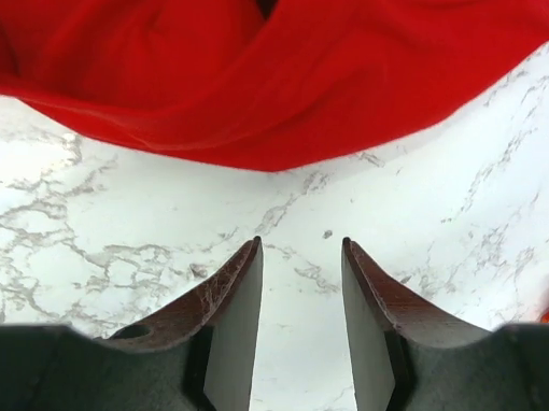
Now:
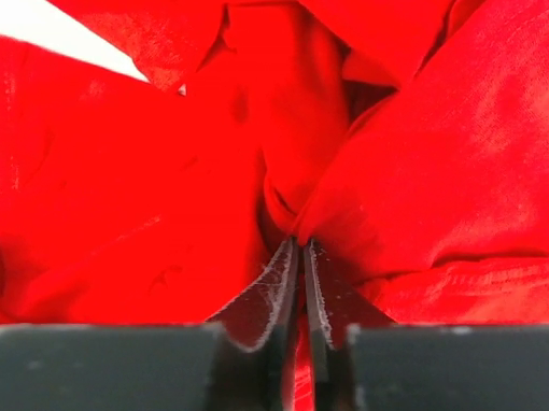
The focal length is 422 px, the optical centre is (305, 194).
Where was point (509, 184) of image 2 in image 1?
out of view
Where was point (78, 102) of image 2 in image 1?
out of view
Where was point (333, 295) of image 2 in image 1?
on the gripper
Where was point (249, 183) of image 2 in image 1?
out of view
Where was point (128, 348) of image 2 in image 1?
on the gripper
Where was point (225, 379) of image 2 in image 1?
on the gripper
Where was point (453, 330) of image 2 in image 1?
on the gripper
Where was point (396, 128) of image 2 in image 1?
out of view
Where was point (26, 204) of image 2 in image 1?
out of view
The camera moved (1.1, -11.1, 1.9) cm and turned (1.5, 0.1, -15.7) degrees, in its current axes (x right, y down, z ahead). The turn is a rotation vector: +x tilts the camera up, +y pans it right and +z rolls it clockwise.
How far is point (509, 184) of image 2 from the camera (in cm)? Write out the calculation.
Match in image 1: out of view, so can't triangulate
Depth ~ 15.5 cm
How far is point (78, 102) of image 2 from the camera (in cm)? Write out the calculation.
Match in image 1: out of view, so can't triangulate
Depth ~ 14.1 cm
